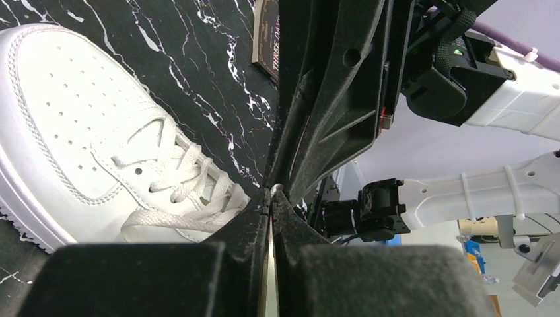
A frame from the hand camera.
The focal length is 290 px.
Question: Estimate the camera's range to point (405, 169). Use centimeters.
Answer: That's 75.7 centimeters.

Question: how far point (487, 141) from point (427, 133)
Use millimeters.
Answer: 130 millimeters

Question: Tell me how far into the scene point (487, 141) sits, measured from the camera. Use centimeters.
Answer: 64.7 centimeters.

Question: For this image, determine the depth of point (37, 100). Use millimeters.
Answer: Somewhere near 145 millimeters.

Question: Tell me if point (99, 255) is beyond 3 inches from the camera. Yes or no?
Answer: No.

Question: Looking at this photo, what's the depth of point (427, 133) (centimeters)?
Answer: 67.5 centimeters from the camera.

